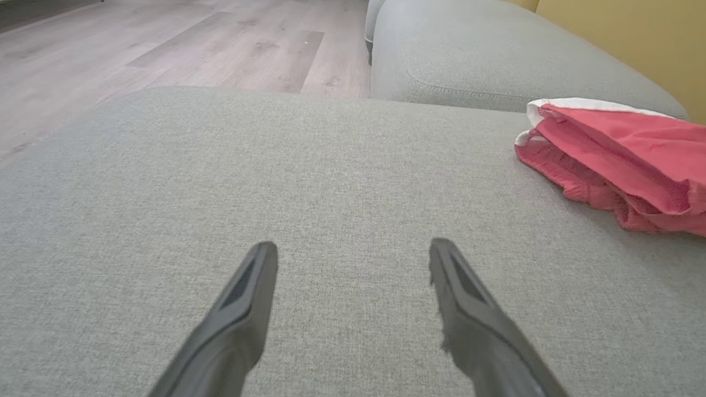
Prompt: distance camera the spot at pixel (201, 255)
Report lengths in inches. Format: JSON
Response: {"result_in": 9.4}

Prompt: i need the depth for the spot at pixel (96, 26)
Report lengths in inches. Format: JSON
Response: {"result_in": 83.9}

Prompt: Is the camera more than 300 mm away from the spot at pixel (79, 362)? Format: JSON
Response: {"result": false}

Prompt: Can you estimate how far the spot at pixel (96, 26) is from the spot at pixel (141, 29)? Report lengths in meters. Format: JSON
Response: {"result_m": 0.250}

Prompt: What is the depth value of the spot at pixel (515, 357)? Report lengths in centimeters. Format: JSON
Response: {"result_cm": 6.9}

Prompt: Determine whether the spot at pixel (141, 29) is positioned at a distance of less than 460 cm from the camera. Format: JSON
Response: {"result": true}

